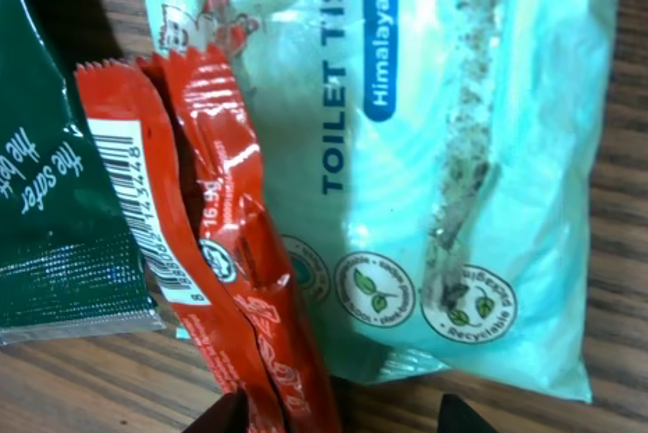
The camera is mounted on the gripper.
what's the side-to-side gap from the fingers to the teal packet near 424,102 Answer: Roughly 11 mm right for the teal packet near 424,102.
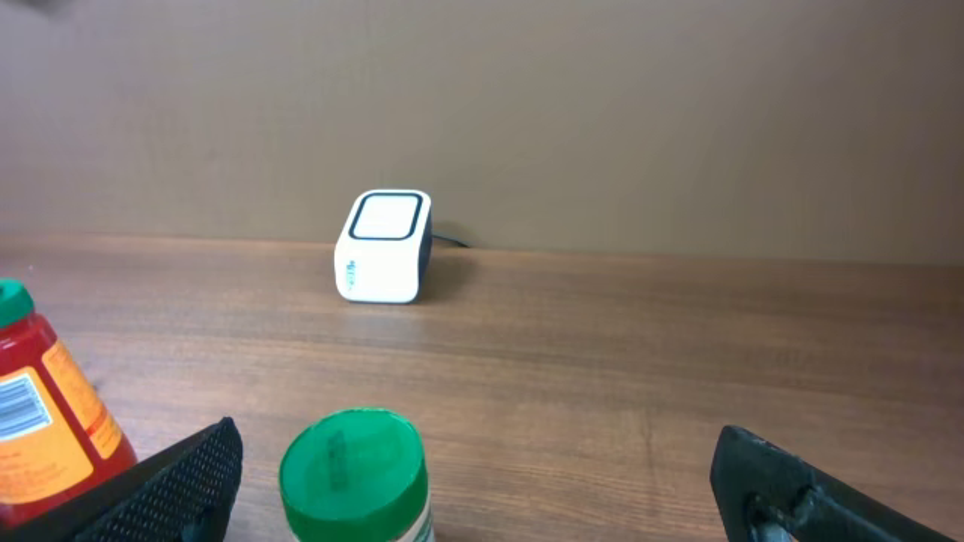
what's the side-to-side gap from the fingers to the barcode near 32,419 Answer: Roughly 219 mm left for the barcode near 32,419.
